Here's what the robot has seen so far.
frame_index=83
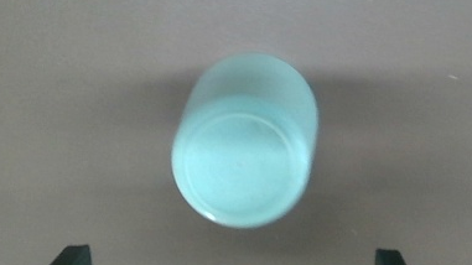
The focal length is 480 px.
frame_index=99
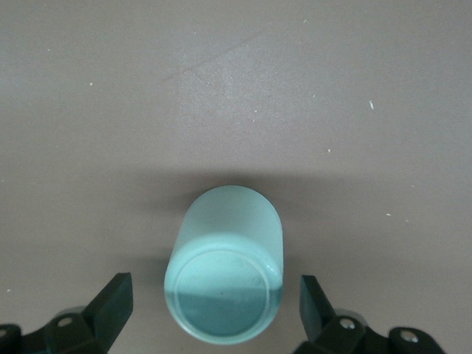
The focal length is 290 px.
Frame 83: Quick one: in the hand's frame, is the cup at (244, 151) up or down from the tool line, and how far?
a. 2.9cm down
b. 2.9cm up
b.
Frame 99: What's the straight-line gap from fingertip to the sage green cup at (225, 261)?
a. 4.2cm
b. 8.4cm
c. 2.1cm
a.
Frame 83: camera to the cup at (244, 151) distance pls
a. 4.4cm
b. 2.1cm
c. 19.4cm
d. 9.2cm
c.
